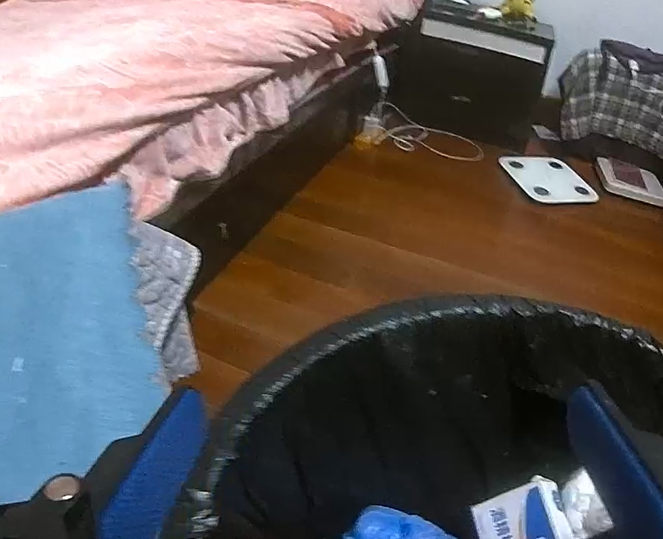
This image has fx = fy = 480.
Operator: What's the 3D distance pixel column 324, row 371 to pixel column 380, row 62? Roughly is fine. Tell me briefly.
Robot: Roughly 1.4 metres.
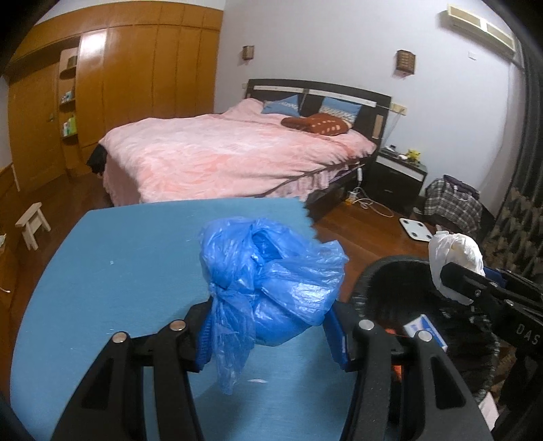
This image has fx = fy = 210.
Operator: What's the 3D distance pixel column 401, row 207 to pixel column 376, row 305? Roughly is fine. Tell me briefly.
Robot: Roughly 1.6 metres.
